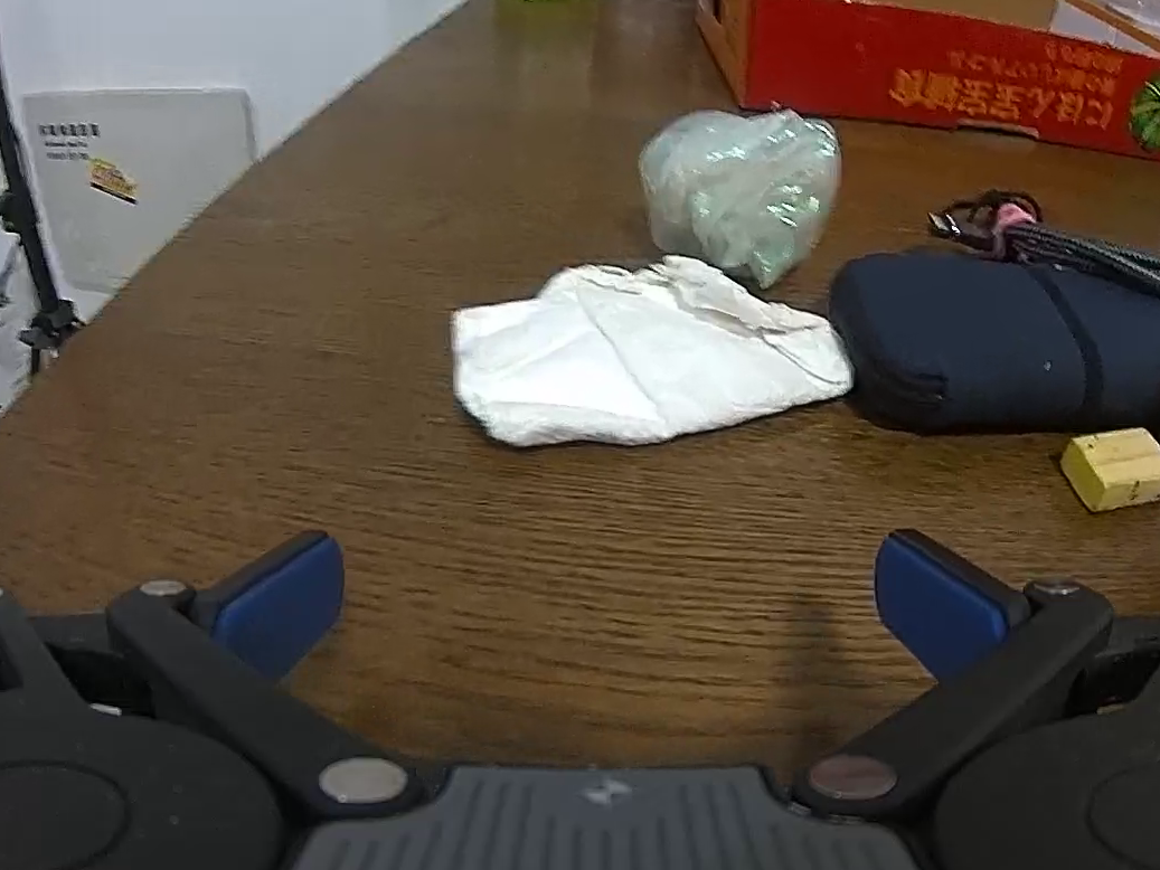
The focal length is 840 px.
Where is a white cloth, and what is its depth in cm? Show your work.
Position in the image: (667, 350)
Edge pixels: (454, 373), (832, 330)
Span in the image = sqrt((832 - 454)**2 + (373 - 330)**2) = 380 px
Physical span ~ 11.4 cm
Distance from the camera = focal length * physical span / span in the image = 840 * 11.4 / 380 = 25.2 cm
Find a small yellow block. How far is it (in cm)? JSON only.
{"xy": [1120, 466], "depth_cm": 20.2}
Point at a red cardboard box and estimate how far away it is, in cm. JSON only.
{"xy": [810, 32], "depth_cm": 42.5}
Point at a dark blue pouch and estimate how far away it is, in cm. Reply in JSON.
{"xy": [952, 340], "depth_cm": 22.5}
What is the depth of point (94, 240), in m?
1.11
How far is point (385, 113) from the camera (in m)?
0.44
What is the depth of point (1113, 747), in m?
0.06
